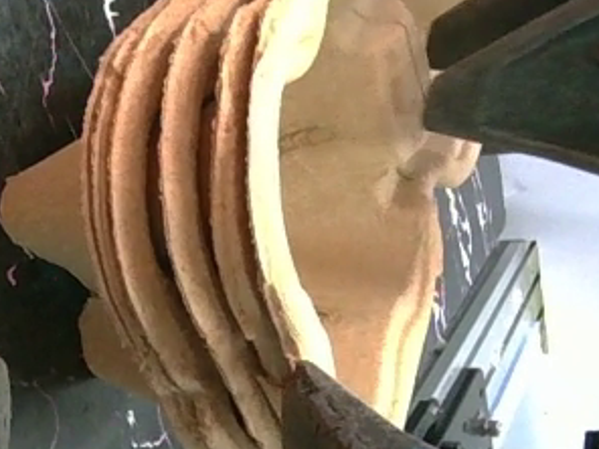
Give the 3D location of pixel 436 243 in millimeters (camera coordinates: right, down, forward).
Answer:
(35, 5, 239)

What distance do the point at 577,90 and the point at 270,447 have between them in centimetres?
10.0

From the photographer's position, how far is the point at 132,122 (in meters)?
0.150

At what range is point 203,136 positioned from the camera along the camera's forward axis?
0.494 ft

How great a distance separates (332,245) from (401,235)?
1.8 centimetres

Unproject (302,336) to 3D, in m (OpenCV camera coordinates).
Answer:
(0.000, 0.019, 0.152)

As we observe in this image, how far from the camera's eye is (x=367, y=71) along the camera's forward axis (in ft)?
0.750

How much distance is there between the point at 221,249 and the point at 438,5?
19.2cm

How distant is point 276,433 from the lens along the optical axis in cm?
16.2

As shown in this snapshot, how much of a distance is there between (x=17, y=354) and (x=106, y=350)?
0.94 inches

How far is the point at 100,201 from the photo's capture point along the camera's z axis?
151 millimetres

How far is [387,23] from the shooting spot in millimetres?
231

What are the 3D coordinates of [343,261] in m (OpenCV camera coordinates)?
(0.010, 0.010, 0.232)

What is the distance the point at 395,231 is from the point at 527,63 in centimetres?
5.8

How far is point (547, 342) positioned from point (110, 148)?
626mm

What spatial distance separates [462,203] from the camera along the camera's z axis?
0.544 meters

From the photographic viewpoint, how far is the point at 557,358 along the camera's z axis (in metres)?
0.726

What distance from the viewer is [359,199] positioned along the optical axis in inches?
9.31
